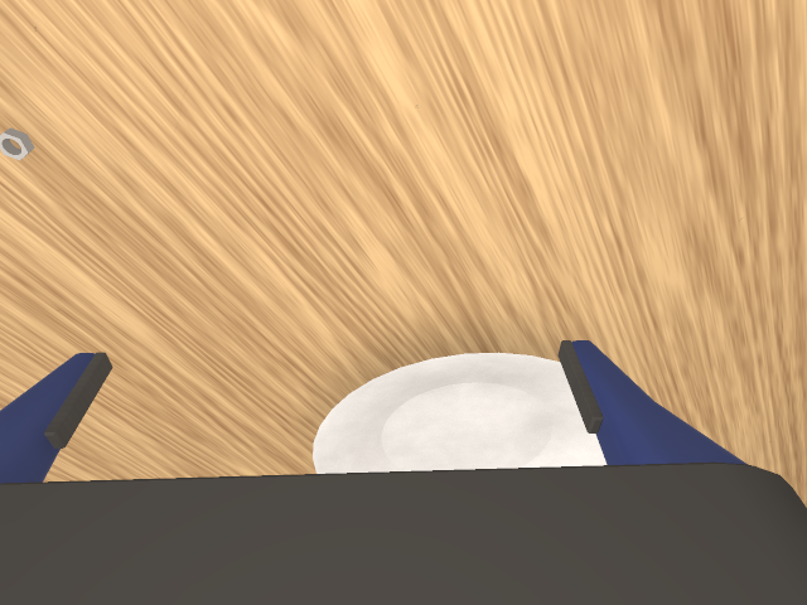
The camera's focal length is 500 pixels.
Centering the tool tip on the plate at (458, 419) calls for a sideways translation of 5.3 cm right.
Looking at the spot at (447, 129) and the nut at (19, 139), the one closer to the robot's fingers is the spot at (447, 129).
The plate at (458, 419) lies ahead of the gripper tips, along the gripper axis, by 11.1 cm.
In the photo, the spot at (539, 446) is found to the right of the gripper.
The forward offset of the spot at (169, 40) from the gripper's fingertips along the approach axis is 10.5 cm.
Depth-wise, along the approach, the spot at (539, 446) lies in front of the fingers by 11.2 cm.
Relative to the gripper, the spot at (169, 40) is on the left.
